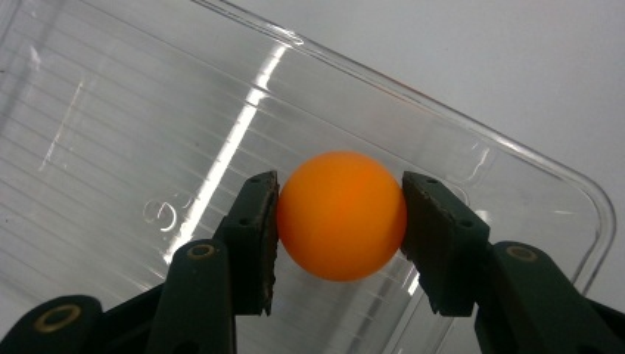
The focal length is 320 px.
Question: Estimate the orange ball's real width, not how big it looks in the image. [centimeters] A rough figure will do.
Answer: 3 centimeters

